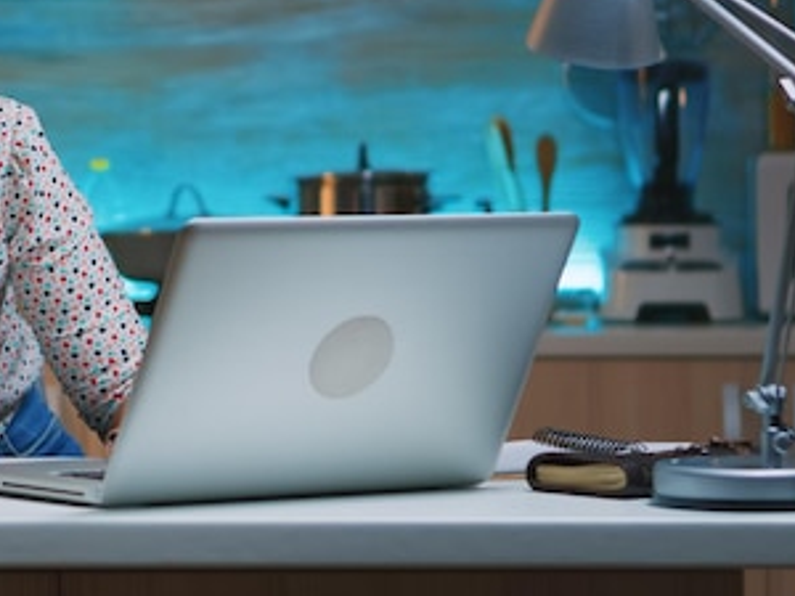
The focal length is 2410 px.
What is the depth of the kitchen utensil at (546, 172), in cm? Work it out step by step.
Endpoints: (546, 133), (546, 211)
True size ≈ 14.8 cm
Apparent size = 211 − 133 = 78 px
Depth = focal length × true size ÷ apparent size = 2410 × 14.8 ÷ 78 = 457.3 cm
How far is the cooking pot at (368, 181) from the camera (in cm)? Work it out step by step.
Endpoints: (296, 179), (428, 178)
True size ≈ 24.4 cm
Apparent size = √((428 − 296)² + (179 − 178)²) = 132 px
Depth = focal length × true size ÷ apparent size = 2410 × 24.4 ÷ 132 = 445.5 cm
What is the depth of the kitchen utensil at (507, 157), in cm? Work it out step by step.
Endpoints: (494, 115), (513, 211)
True size ≈ 18.6 cm
Apparent size = √((513 − 494)² + (211 − 115)²) = 98 px
Depth = focal length × true size ÷ apparent size = 2410 × 18.6 ÷ 98 = 457.4 cm
